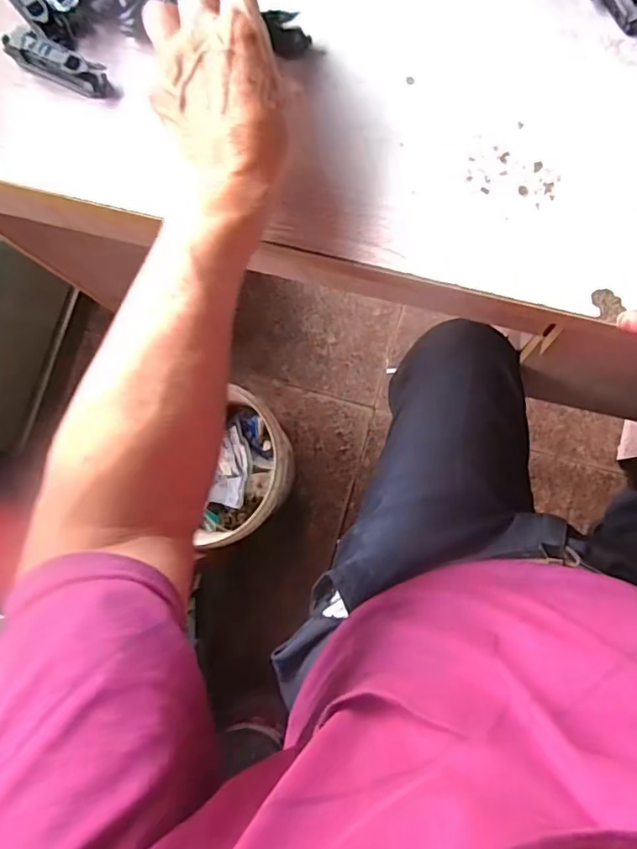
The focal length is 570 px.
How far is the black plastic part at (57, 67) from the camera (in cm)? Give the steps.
Opposite edges: (1, 35), (115, 94)
Real span ≈ 8.8 cm
Apparent span = sqrt((115 - 1)^2 + (94 - 35)^2) = 128 px
Distance = focal length * real span / apparent span = 570 * 8.8 / 128 = 39.2 cm
